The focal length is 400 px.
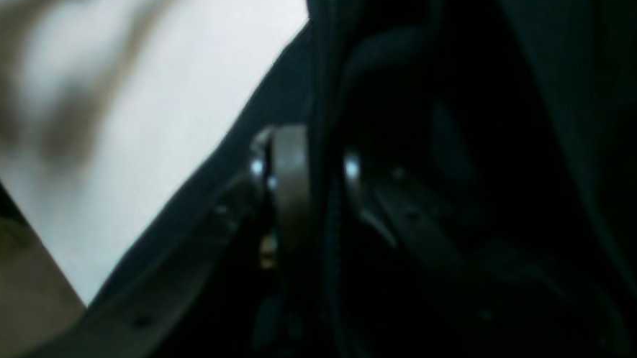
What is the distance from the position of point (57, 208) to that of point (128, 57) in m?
0.090

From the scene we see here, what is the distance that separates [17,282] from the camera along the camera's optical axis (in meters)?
1.283

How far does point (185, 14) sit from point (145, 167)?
0.289 ft

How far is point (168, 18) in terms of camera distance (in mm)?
221

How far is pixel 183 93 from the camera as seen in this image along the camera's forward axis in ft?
0.674

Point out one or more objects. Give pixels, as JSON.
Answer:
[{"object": "T-shirt", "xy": [578, 142]}]

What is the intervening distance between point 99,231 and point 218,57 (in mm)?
108

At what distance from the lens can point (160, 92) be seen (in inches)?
8.24

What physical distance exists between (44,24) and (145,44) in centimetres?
8.0

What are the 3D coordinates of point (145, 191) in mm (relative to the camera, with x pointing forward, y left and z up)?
(197, 87, -6)

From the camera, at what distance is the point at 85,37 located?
0.765 feet

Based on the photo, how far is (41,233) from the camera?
210 mm

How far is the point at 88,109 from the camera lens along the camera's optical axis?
0.219 metres

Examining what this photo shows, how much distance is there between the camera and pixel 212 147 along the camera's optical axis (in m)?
0.191

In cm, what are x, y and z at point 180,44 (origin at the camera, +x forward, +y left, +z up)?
(21.4, 7.4, 7.3)
